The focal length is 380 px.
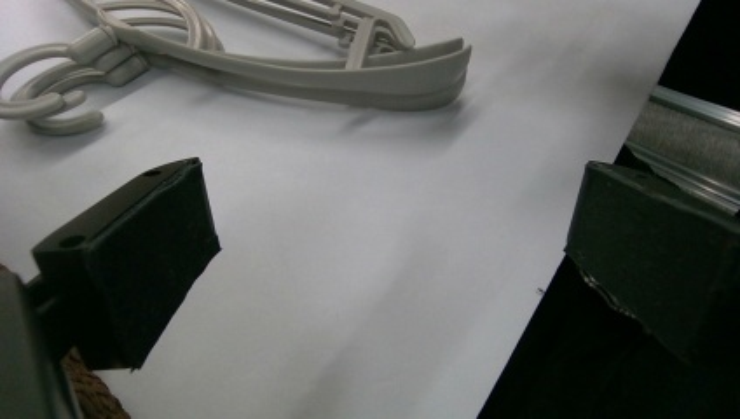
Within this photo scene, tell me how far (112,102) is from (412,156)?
203 millimetres

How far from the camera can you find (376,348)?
0.163 meters

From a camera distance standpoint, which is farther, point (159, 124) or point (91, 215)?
point (159, 124)

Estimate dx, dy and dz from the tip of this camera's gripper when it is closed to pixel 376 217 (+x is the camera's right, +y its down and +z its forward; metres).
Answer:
(-0.002, 0.009, 0.097)

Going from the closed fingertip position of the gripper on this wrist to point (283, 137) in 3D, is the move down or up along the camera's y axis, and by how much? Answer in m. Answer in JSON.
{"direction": "up", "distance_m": 0.041}

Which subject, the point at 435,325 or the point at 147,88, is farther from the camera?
the point at 147,88

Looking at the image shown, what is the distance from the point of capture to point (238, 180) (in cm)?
21.5

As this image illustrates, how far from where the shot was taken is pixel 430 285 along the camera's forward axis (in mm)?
182

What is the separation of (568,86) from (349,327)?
0.245 metres

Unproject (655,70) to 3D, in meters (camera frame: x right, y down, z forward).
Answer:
(0.229, -0.112, 0.301)

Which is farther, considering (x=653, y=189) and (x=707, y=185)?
(x=707, y=185)

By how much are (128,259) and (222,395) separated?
0.109m

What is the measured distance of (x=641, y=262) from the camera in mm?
75

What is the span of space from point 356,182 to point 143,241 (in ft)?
0.514

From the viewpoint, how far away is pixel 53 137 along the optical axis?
0.229 meters

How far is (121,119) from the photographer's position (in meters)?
0.241

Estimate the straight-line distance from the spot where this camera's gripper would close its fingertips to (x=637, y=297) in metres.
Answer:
0.063

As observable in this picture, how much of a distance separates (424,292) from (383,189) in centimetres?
6.6

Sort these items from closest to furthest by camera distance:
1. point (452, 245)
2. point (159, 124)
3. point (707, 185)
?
point (452, 245) < point (159, 124) < point (707, 185)

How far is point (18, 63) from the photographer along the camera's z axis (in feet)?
0.770

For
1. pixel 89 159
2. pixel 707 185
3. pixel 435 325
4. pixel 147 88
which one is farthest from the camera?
pixel 707 185

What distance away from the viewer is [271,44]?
0.983 ft

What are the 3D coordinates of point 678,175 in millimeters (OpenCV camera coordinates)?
(873, -97, 1065)

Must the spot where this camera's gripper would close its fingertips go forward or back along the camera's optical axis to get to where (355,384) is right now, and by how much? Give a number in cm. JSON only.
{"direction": "forward", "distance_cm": 4.6}

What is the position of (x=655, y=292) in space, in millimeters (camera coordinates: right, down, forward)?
(55, 16, 72)

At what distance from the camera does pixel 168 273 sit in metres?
0.074

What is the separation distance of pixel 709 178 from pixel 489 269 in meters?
1.264
